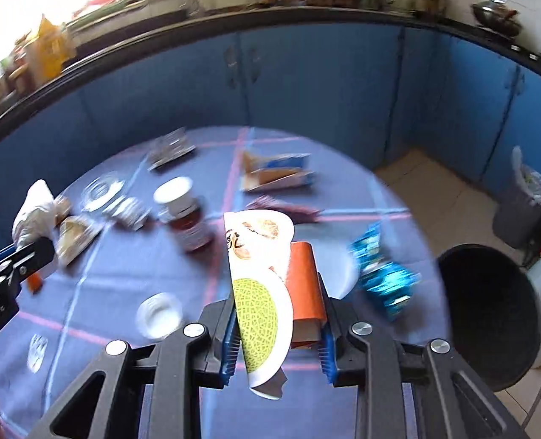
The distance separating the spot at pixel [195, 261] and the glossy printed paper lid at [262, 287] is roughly 17.4 centimetres.
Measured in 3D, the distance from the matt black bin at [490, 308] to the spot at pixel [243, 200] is 45.0 centimetres.
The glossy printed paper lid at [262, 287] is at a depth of 8.9 centimetres.
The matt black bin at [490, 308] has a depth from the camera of 31.4 centimetres.
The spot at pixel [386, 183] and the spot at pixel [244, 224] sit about 122.9 centimetres from each other.
